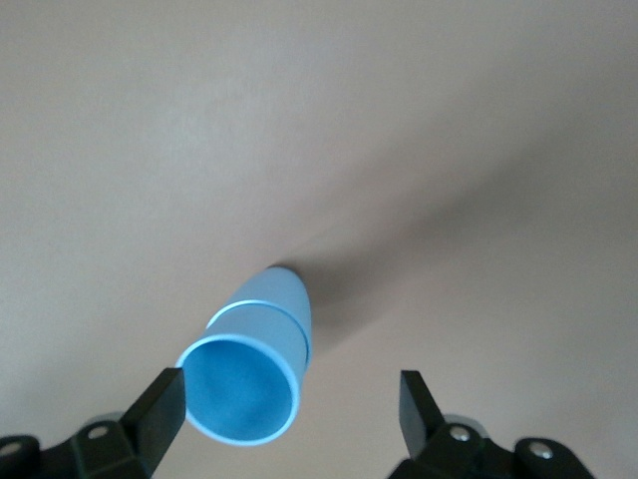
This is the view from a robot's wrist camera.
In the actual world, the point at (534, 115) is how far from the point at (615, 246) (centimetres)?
15.0 cm.
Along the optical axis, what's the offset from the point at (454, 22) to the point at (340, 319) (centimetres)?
7.3 cm.
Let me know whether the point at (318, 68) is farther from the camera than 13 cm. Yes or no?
Yes.
